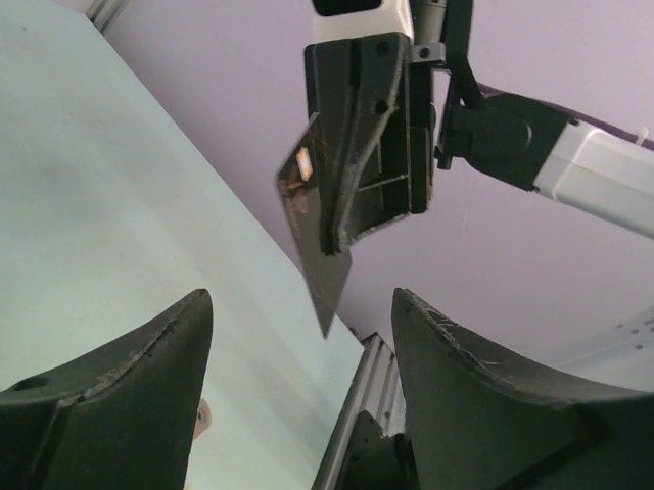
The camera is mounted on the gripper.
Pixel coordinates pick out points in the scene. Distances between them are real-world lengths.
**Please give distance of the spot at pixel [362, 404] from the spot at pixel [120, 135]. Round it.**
47 cm

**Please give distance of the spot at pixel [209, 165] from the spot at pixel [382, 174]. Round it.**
49 cm

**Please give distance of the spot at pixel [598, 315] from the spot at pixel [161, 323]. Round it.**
73 cm

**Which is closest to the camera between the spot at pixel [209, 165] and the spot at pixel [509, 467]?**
the spot at pixel [509, 467]

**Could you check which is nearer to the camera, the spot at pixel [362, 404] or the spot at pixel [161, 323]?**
the spot at pixel [161, 323]

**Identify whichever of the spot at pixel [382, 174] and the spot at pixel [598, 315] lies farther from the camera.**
the spot at pixel [598, 315]

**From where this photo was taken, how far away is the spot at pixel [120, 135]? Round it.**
54 cm

